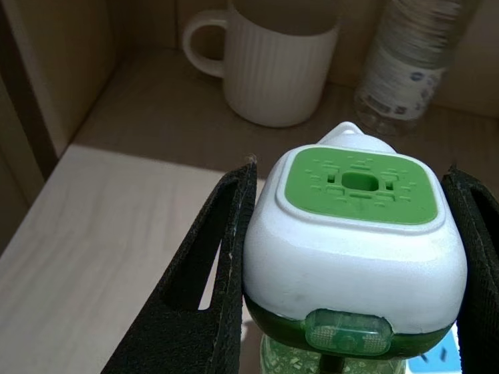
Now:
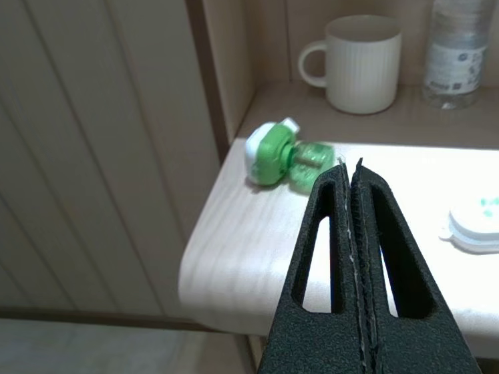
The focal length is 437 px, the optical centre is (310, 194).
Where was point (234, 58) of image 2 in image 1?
[74, 16]
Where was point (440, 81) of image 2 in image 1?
[380, 98]
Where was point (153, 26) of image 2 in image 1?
out of view
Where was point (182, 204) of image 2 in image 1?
[26, 170]
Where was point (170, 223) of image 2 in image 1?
[10, 188]
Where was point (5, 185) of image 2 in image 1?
out of view
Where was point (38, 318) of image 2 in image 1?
out of view
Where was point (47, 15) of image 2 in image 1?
out of view
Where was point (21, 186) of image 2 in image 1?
out of view
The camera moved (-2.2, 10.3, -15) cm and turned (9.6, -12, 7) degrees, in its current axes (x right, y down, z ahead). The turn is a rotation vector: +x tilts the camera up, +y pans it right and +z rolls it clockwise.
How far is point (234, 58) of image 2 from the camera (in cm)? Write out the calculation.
In image 1: (74, 16)
Lens distortion: small
Without the rotation = (74, 16) rotated by (-9.6, 12, -7) degrees = (176, 128)
Disparity in y = 128 - 58 = 70 px
Pixels from centre = 128 - 194 = -66 px
Depth = (focal length * move down - pixels from centre * move ahead) / disparity = (437 * 10.3 - (-66) * (-15)) / 70 = (4501.1 - 990) / 70 = 3511.1 / 70 = 50.2 cm
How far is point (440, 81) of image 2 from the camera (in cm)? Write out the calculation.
In image 1: (380, 98)
Lens distortion: small
Without the rotation = (380, 98) rotated by (-9.6, 12, -7) degrees = (467, 156)
Disparity in y = 156 - 81 = 75 px
Pixels from centre = 156 - 194 = -38 px
Depth = (focal length * move down - pixels from centre * move ahead) / disparity = (437 * 10.3 - (-38) * (-15)) / 75 = (4501.1 - 570) / 75 = 3931.1 / 75 = 52.4 cm
